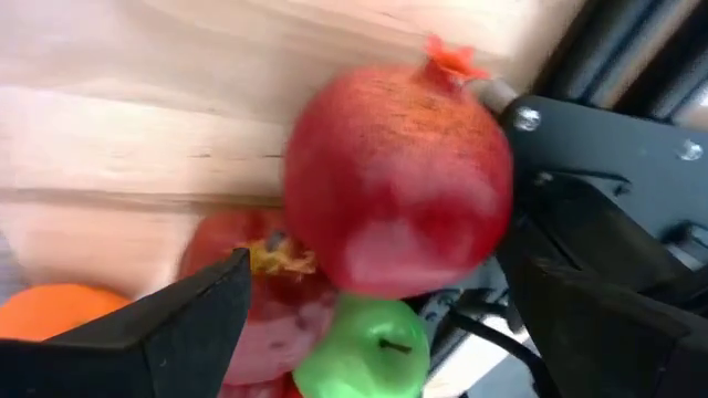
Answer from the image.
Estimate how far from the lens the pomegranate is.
In camera coordinates, the pomegranate has a depth of 9.9 centimetres.
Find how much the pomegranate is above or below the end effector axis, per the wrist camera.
The up/down offset of the pomegranate from the tool axis, in the end effector's frame, is 2.6 centimetres up.
